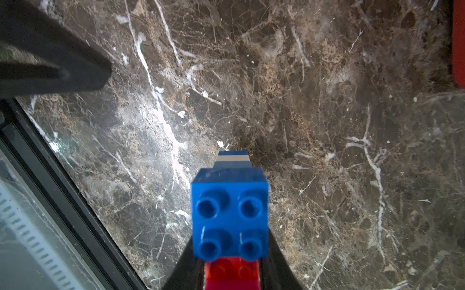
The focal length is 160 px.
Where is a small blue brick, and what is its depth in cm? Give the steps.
Pixel: (228, 191)
Edges: (192, 214), (267, 214)
Size in the image = 267 − 192 = 75 px
Physical size ≈ 3.0 cm
Depth = focal length × physical size ÷ size in the image = 160 × 3.0 ÷ 75 = 6.4 cm
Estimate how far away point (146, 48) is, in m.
0.202
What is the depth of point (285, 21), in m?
0.192
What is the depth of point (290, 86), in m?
0.206
